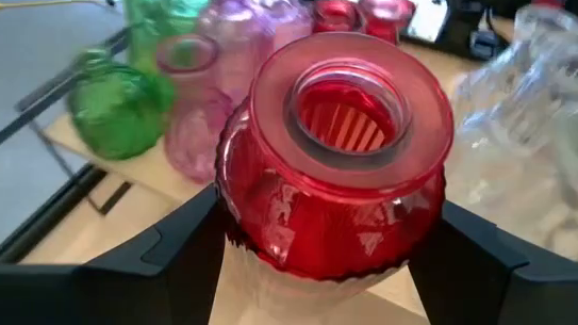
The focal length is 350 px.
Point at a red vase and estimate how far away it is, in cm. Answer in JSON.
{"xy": [337, 134], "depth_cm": 9.1}
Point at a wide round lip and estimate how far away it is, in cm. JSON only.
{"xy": [170, 69], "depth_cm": 19.3}
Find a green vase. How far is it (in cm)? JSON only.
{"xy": [120, 99], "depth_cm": 25.5}
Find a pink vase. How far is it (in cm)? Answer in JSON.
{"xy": [186, 52], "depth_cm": 20.3}
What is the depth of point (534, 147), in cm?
18.6
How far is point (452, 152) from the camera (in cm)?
22.5
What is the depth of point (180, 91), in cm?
20.5
